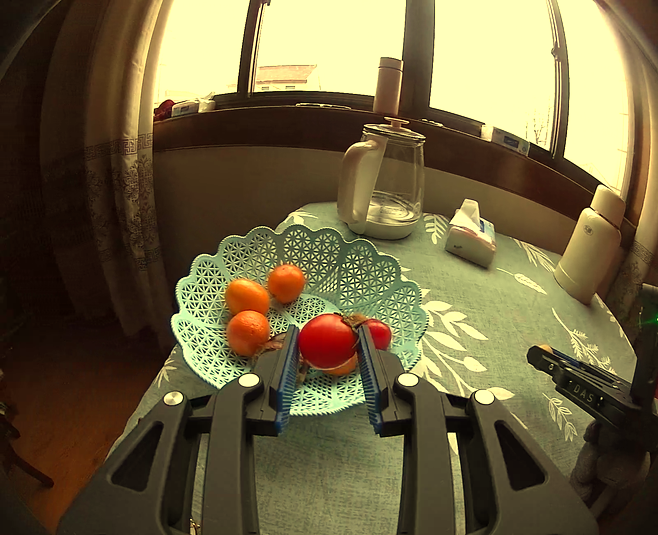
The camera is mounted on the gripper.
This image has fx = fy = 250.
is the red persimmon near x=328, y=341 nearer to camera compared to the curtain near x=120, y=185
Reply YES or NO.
YES
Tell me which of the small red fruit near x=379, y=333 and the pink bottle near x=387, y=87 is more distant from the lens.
The more distant is the pink bottle.
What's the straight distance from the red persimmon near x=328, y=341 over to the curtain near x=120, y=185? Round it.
~0.88 m
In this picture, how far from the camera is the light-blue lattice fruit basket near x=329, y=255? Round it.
0.30 m or so.
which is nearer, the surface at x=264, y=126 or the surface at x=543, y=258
The surface at x=543, y=258 is closer to the camera.
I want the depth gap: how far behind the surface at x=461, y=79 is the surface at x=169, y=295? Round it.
Something like 0.35 m.
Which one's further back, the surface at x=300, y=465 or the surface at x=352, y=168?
Looks like the surface at x=352, y=168.
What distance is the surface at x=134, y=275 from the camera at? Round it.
Maybe 0.74 m.
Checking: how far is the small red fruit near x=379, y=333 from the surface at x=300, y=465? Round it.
Close to 0.12 m.
